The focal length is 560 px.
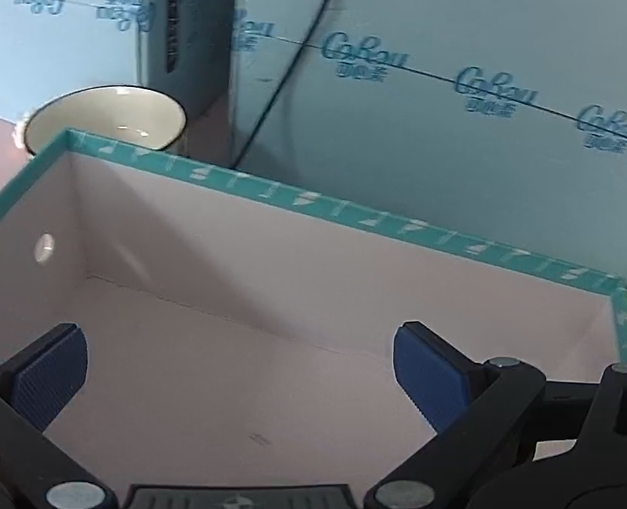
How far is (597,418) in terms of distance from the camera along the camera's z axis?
0.262 ft

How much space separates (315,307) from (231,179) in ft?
0.299

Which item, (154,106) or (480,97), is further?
(154,106)

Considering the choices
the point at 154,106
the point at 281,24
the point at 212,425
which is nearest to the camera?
the point at 212,425

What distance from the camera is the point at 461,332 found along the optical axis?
30.0 cm

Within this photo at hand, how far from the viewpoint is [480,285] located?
27.3cm

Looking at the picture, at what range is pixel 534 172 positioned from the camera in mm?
357

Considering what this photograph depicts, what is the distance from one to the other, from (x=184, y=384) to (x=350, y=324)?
0.327 ft

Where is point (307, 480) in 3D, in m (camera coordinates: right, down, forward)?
(-0.001, 0.119, 0.280)

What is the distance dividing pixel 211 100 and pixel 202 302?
0.794 feet

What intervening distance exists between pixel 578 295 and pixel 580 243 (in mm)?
145

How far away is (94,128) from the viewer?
376 mm

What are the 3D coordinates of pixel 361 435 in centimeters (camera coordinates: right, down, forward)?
(2.9, 10.1, 30.3)

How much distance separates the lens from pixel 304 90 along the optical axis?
354 millimetres

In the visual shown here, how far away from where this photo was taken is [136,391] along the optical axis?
296 millimetres

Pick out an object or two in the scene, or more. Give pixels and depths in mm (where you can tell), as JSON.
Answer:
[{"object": "white bowl", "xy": [106, 119]}, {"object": "open teal box", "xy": [316, 209], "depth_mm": 267}]

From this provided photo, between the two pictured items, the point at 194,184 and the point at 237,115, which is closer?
the point at 194,184

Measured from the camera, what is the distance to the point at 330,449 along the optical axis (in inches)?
11.58
